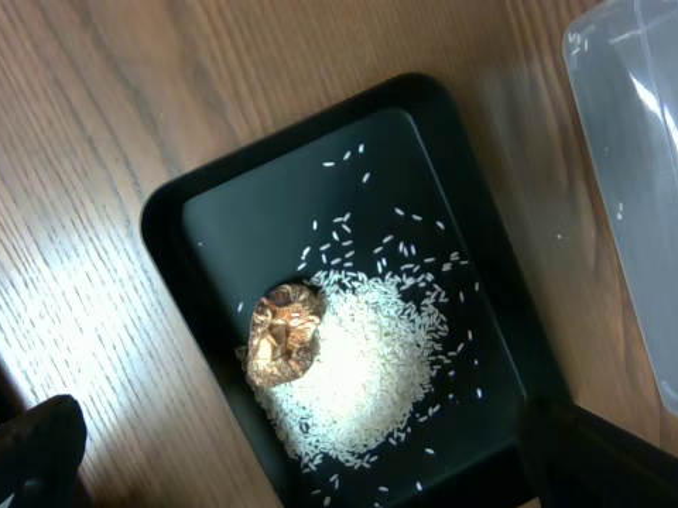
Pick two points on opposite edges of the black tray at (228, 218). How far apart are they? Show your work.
Real size ≈ 19.4 cm
Edges: (227, 397), (516, 263)
Size in the image = √((516 − 227)² + (397 − 263)²) = 319 px
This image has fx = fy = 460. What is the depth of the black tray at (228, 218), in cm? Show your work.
Depth = focal length × real size / size in the image = 460 × 19.4 / 319 = 28.0 cm
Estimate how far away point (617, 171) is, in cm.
29.3
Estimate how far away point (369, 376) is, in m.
0.305
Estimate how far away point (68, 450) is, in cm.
8.9
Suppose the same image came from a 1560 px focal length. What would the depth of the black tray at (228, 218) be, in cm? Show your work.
Depth = focal length × real size / size in the image = 1560 × 19.4 / 319 = 94.9 cm
